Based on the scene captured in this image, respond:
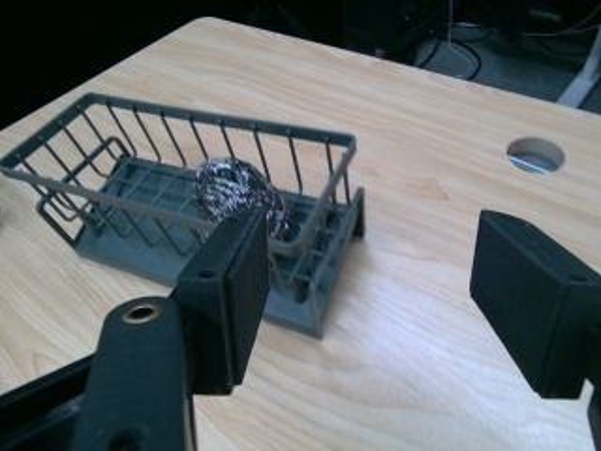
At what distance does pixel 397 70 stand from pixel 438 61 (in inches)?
53.05

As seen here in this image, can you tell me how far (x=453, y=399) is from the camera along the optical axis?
0.783 ft

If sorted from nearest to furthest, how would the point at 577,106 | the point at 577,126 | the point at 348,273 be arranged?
the point at 348,273 < the point at 577,126 < the point at 577,106

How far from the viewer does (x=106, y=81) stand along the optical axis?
1.850 feet

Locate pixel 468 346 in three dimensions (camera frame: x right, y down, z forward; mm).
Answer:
(110, 79, 256)

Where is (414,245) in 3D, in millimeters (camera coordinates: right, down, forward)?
(90, 15, 314)

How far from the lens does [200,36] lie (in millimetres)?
611

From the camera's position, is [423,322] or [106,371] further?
[423,322]

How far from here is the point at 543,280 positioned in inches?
2.84

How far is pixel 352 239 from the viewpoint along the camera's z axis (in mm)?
328

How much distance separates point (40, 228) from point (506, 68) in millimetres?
1667

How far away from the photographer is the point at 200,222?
0.228 m

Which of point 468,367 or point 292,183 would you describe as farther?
point 292,183

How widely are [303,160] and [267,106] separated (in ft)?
0.354

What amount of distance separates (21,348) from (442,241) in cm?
32.5

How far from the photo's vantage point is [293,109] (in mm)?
457

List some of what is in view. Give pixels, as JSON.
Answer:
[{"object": "basket", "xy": [173, 117]}]

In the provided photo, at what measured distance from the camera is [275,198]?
0.818 ft
